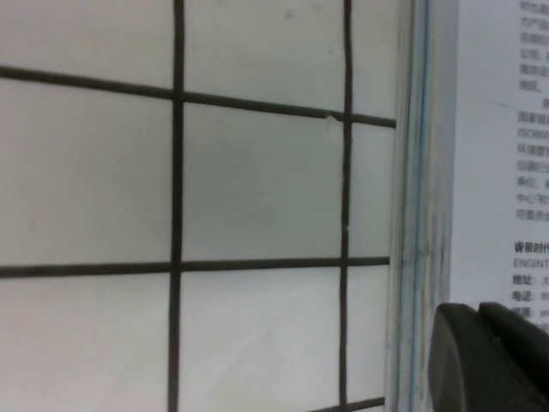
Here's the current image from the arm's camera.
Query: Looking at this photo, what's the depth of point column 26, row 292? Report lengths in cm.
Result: 12.2
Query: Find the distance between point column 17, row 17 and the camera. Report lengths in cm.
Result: 12.4
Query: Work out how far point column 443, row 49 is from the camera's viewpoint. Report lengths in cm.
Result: 18.8
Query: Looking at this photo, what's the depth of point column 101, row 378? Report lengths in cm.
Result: 12.9
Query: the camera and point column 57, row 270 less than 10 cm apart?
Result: No
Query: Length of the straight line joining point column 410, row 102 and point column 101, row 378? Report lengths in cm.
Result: 13.1
